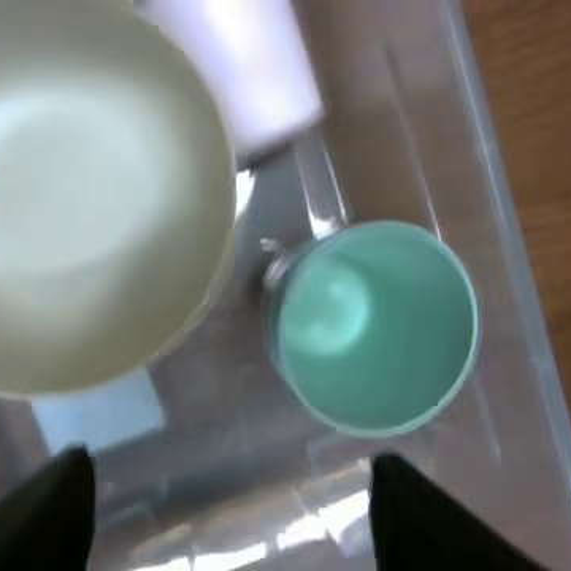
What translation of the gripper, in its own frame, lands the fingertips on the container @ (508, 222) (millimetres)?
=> In the end effector's frame, the offset from the fingertips to the container @ (508, 222) is 169 mm to the right, 32 mm down and 234 mm forward.
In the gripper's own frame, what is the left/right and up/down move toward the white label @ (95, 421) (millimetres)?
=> In the gripper frame, pointing the fingers straight at the white label @ (95, 421) calls for a shift of 84 mm to the left and 136 mm down.
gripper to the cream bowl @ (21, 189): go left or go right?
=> Confirmed: left.
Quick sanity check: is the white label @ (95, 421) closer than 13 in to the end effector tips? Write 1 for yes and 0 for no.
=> 1
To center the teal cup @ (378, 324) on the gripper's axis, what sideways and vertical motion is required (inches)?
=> In the gripper's frame, pointing the fingers straight at the teal cup @ (378, 324) calls for a shift of 3.0 in to the right and 2.6 in down.
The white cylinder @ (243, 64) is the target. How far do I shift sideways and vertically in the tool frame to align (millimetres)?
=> The alignment correction needed for the white cylinder @ (243, 64) in the gripper frame is 3 mm to the right and 61 mm up.
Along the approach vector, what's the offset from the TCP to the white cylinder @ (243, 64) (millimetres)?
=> That'd be 181 mm.
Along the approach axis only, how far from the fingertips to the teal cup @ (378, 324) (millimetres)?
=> 166 mm along the approach axis.
